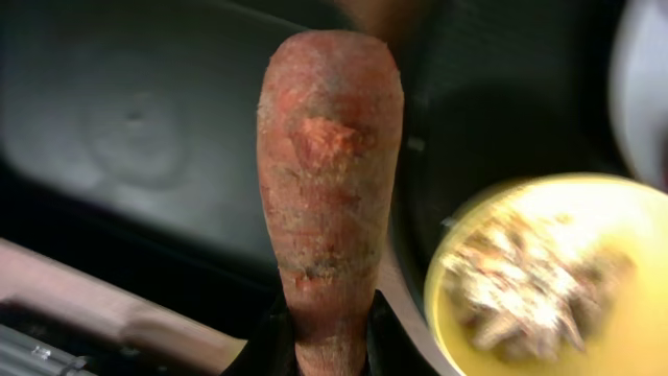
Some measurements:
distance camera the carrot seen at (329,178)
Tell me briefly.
The carrot seen at (329,178) has a depth from the camera of 2.6 inches.
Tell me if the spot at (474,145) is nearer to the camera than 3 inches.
no
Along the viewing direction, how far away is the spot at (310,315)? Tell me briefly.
The estimated depth of the spot at (310,315) from the camera is 3.1 inches.
